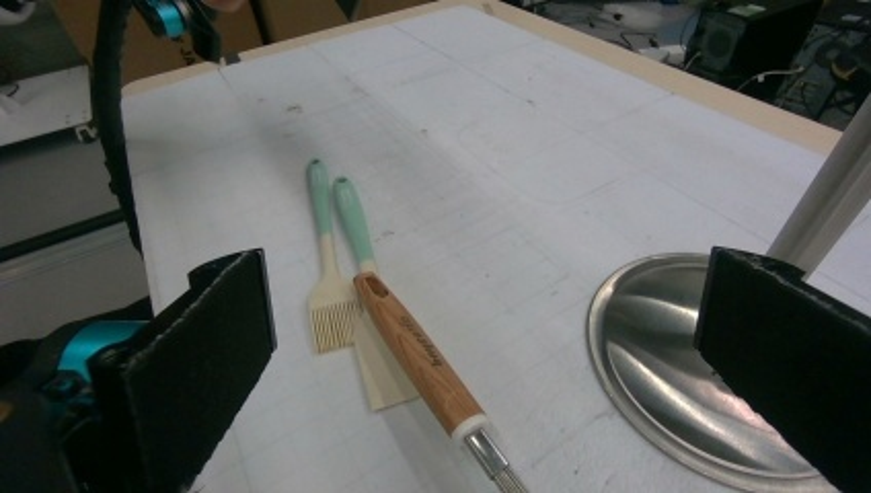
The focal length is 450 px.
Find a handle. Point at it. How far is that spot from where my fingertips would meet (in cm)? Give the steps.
Where the fingertips would meet: at (470, 271), depth ≈ 11.2 cm
Handle: at (448, 399), depth ≈ 20.7 cm
Forward = object depth - fingertip depth = 20.7 - 11.2 = 9.5 cm
Right of the fingertips ≈ -0.3 cm
Down from the fingertips ≈ 6.5 cm
Distance = √(forward² + right² + down²) = √(9.5² + (-0.3)² + 6.5²) = 11.5 cm
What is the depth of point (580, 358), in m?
0.25
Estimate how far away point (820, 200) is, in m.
0.17
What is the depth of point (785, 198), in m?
0.33
